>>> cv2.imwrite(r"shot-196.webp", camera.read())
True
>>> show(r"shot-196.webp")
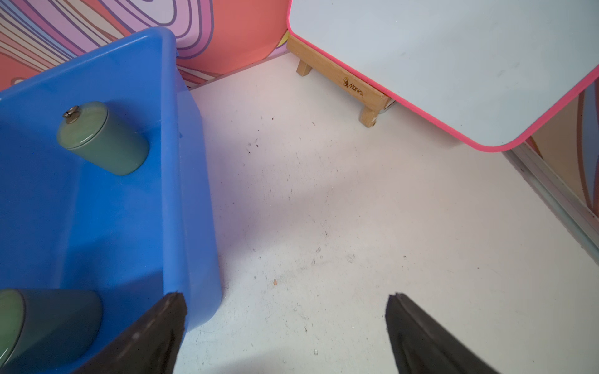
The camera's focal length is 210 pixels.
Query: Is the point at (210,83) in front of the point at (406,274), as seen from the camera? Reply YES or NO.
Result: NO
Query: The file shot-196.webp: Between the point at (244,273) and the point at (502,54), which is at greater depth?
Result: That would be the point at (244,273).
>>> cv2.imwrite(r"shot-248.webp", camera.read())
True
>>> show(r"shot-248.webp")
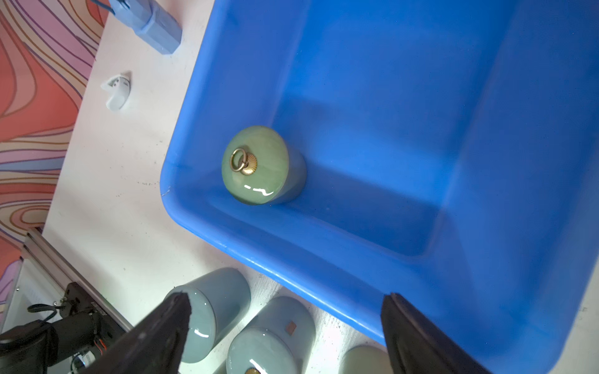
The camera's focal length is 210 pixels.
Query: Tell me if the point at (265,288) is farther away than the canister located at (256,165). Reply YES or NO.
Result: YES
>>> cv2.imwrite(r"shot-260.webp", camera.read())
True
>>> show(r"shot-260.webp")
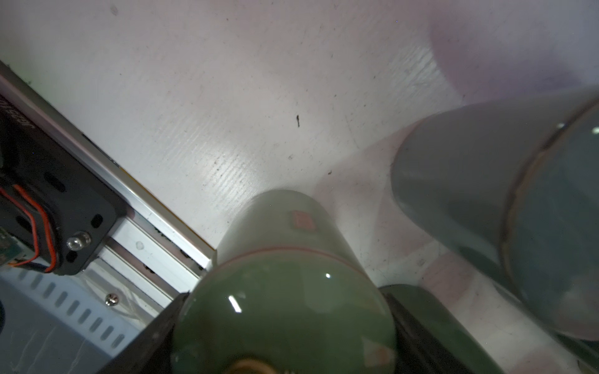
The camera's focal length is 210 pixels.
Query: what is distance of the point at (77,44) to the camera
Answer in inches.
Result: Its depth is about 5.2 in.
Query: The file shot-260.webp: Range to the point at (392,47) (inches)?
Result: Around 5.0 in.
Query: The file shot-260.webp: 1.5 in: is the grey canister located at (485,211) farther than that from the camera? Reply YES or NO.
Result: YES
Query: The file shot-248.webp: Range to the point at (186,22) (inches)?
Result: The camera is 15.5 in from the point at (186,22).
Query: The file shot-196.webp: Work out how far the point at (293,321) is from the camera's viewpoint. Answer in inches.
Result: Somewhere near 9.2 in.
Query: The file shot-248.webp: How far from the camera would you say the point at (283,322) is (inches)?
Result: About 9.1 in from the camera.
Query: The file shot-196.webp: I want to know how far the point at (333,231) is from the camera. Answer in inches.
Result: About 10.4 in from the camera.
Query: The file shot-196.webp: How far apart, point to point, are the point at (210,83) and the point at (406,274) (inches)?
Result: Roughly 18.0 in in a straight line.
